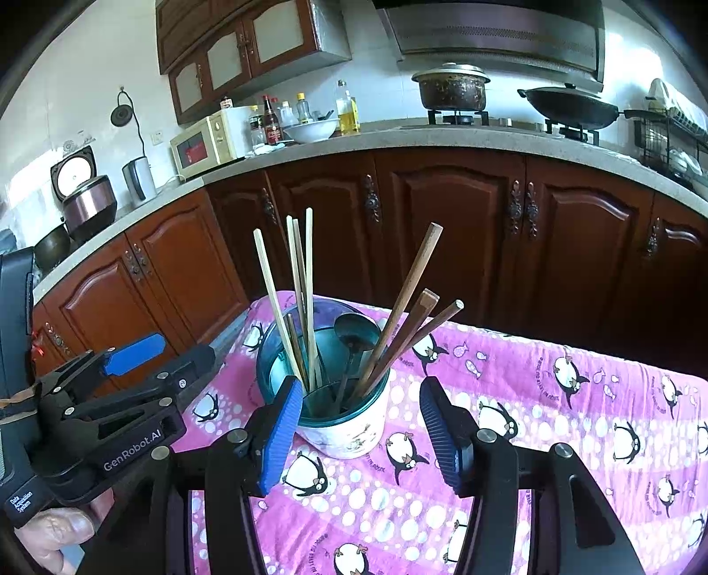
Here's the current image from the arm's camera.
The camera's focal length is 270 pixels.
<question>How much distance separates the camera from point column 272, row 352? Use millimetres. Just the number.</question>
<answer>256</answer>
<question>Distance between the metal spoon at column 354, row 332 and the cloth-covered table at column 575, row 420 please
Use millimetres. Just the number.</question>
<answer>287</answer>
<question>Pick the nearer of the metal spoon at column 354, row 332 and point column 250, row 94.</question>
<answer>metal spoon at column 354, row 332</answer>
<question>What is the direct line distance between point column 440, row 136 and point column 391, row 211? Use millimetres. Just the number.</question>
<answer>267</answer>
